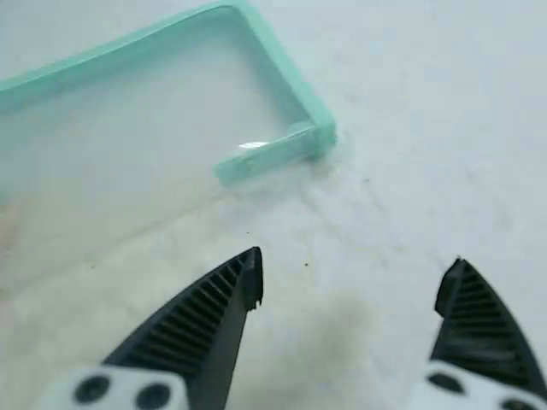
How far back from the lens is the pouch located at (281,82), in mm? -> Approximately 238 millimetres.
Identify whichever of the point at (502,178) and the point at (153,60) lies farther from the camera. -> The farther one is the point at (153,60).
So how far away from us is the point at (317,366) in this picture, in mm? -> Somewhere near 166 millimetres.
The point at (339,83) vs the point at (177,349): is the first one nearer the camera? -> No
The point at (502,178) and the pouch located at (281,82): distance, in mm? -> It's about 135 millimetres.
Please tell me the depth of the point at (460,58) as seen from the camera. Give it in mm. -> 227 millimetres from the camera.
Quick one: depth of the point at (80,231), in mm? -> The depth is 218 millimetres.
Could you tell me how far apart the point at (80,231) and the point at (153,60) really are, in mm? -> It comes to 126 millimetres.
